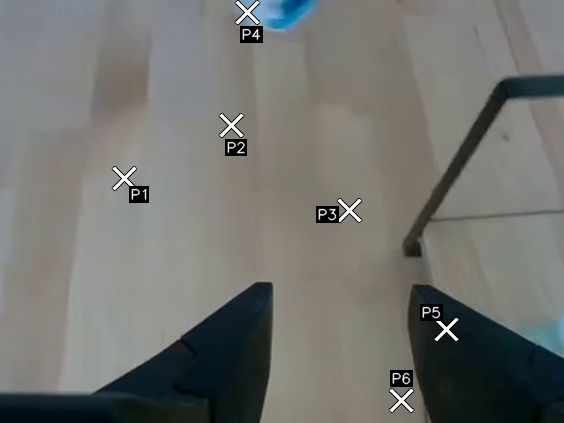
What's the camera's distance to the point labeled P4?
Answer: approx. 0.306 m
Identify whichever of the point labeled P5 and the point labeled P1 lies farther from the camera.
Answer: the point labeled P1
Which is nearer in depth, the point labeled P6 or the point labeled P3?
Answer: the point labeled P6
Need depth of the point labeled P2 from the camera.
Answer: approx. 0.399 m
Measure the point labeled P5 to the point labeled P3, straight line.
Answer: approx. 0.284 m
